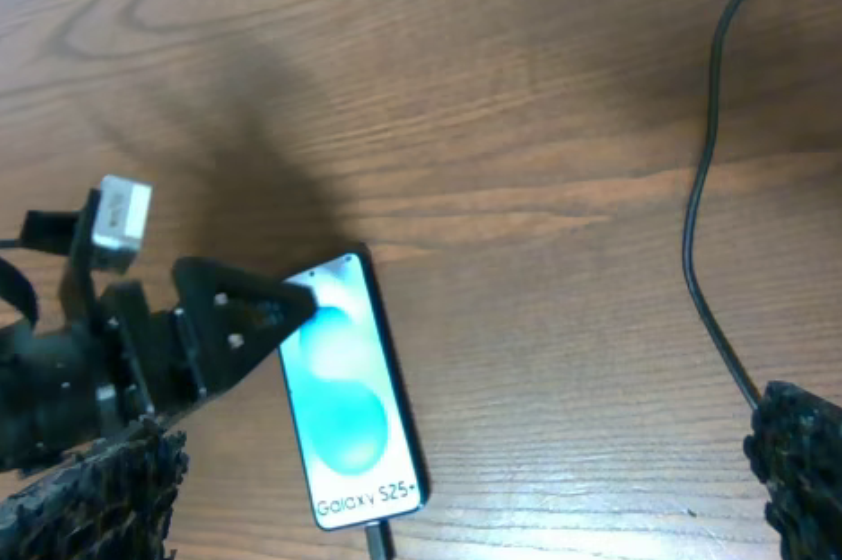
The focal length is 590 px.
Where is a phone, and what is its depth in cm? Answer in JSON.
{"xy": [363, 469], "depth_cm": 34.1}
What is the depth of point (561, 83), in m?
0.34
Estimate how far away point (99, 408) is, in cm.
26.1
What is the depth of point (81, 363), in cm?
26.1
